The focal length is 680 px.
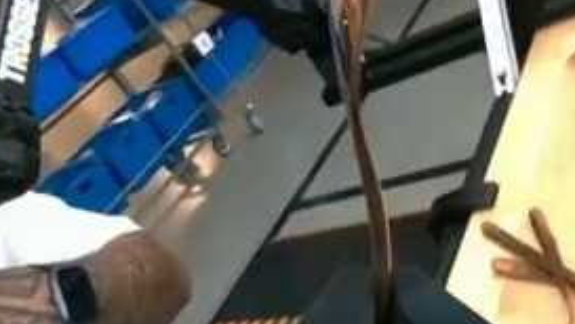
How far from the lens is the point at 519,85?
62.3cm

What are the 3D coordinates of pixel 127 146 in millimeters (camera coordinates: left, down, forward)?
(811, -79, 3503)

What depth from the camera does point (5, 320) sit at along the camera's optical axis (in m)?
0.53

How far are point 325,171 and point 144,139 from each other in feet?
3.67

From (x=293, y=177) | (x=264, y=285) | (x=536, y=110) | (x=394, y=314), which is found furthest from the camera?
(x=293, y=177)

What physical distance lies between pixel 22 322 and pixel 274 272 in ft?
6.44

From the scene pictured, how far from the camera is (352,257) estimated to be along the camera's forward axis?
2.23 m

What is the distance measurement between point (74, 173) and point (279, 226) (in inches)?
46.95

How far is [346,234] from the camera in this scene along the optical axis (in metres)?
2.38

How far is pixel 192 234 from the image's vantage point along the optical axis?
3.24 metres

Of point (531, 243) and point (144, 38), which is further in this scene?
point (144, 38)

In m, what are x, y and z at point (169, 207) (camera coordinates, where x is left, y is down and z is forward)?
(0.641, 0.249, 3.752)

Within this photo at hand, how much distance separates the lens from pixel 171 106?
3.70m

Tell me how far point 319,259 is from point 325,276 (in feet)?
0.38

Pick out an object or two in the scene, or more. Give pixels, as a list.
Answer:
- slim handle [380, 236]

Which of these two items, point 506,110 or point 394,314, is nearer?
point 394,314

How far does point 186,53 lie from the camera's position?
374.2cm

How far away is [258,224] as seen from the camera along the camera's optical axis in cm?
288.2
